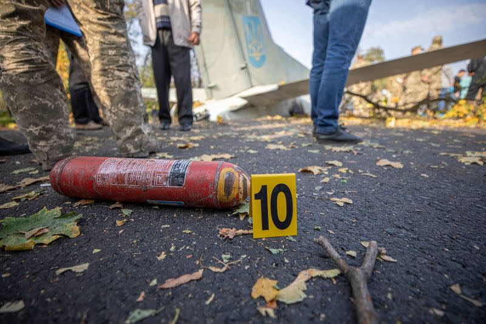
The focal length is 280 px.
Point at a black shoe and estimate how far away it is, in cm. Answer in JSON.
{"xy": [338, 137], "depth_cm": 151.6}
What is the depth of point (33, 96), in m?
0.979
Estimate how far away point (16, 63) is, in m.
0.949
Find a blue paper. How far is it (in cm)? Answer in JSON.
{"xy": [62, 20], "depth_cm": 140.7}
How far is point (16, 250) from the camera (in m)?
0.647
